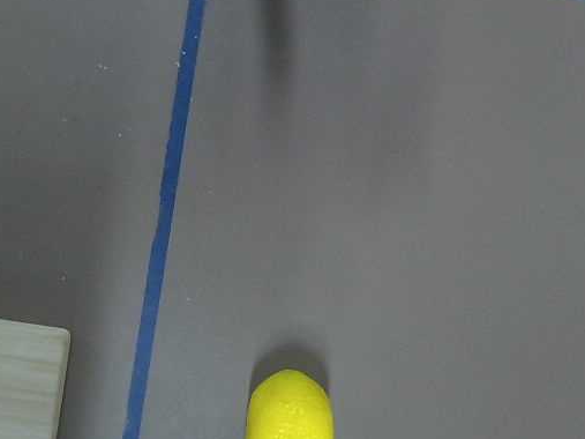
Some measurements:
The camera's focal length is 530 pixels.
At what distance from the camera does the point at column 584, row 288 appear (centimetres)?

36.2cm

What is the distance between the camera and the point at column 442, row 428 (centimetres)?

35.4cm

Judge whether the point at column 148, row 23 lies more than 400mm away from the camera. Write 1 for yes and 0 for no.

0

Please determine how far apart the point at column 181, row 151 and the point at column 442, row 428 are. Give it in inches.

9.7in

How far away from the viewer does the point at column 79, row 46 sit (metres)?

0.318m

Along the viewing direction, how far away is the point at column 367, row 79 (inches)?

13.4in

